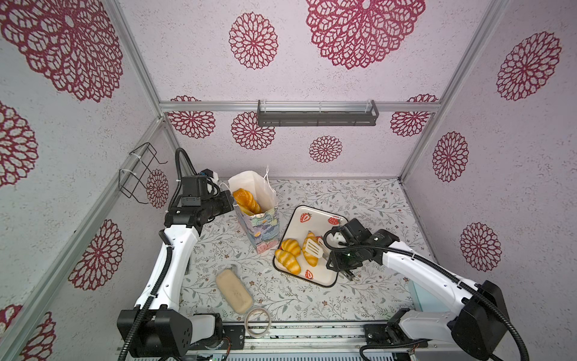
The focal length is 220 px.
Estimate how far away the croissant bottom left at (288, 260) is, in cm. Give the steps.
Edges: (275, 250), (301, 269)
Physical size ≈ 12.5 cm
Size in pixels = √((301 − 275)² + (269 − 250)²) = 32 px
Distance = focal length × physical size / size in pixels = 220 × 12.5 / 32 = 85.9 cm
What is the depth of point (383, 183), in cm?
122.5
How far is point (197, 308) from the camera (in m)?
0.824
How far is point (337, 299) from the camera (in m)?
0.843
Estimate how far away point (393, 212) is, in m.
1.101
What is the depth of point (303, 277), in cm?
88.5
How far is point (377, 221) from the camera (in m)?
1.066
